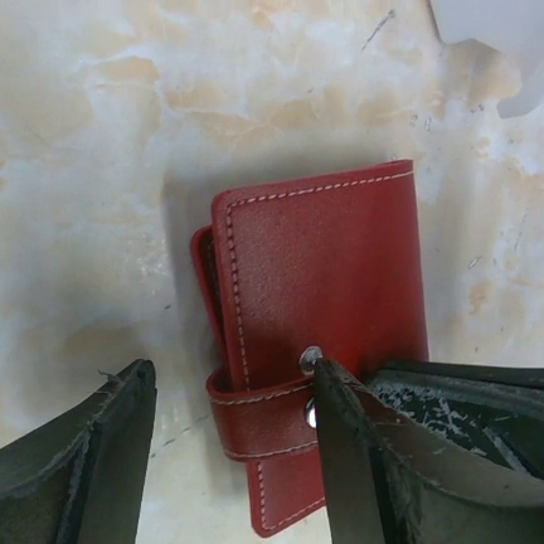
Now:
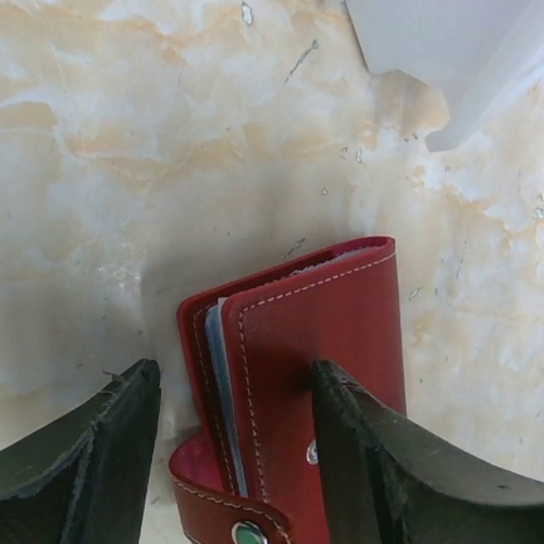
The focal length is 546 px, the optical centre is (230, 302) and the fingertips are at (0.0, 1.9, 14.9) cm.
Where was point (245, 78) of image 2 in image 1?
[326, 43]
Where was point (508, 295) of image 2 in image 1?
out of view
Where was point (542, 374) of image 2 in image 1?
out of view
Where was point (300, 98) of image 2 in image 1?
[376, 65]
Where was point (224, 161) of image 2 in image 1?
[304, 122]
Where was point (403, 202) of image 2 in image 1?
[467, 171]
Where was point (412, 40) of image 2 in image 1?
[486, 11]
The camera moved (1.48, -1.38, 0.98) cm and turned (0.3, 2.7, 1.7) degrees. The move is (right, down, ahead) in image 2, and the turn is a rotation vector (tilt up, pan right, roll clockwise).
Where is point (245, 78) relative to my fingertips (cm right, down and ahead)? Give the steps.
Match in image 1: (326, 43)
Lens distortion: small
Corrected for the turn = (326, 43) rotated by (-0.3, -2.7, -1.7) degrees = (292, 46)
Disparity in x = 292 - 245 = 47 px
Pixels from centre = 292 - 230 = 62 px
Depth = (focal length · move right - pixels from centre · move ahead) / disparity = (546 · 1.48 - 62 · 0.98) / 47 = (808.08 - 60.76) / 47 = 747.32 / 47 = 15.9 cm
Right of the camera = (x - centre x) · depth / focal length = (245 - 230) · 15.9 / 546 = 0.4 cm
Down from the camera = (y - centre y) · depth / focal length = (78 - 302) · 15.9 / 546 = -6.5 cm
Offset = (right, down, depth) - fingertips = (0.4, -6.5, 15.9) - (0.0, 1.9, 14.9) = (0.4, -8.4, 1.0) cm
Would the fingertips close on that exact spot? no
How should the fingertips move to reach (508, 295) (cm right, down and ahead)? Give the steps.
Match in image 1: out of view, so can't triangulate
Depth by eye ≈ 24.2 cm
Right of the camera = (x - centre x) · depth / focal length = (508 - 230) · 24.2 / 546 = 12.3 cm
Down from the camera = (y - centre y) · depth / focal length = (295 - 302) · 24.2 / 546 = -0.3 cm
Offset = (right, down, depth) - fingertips = (12.3, -0.3, 24.2) - (0.0, 1.9, 14.9) = (12.3, -2.2, 9.3) cm
Would the fingertips close on that exact spot? no
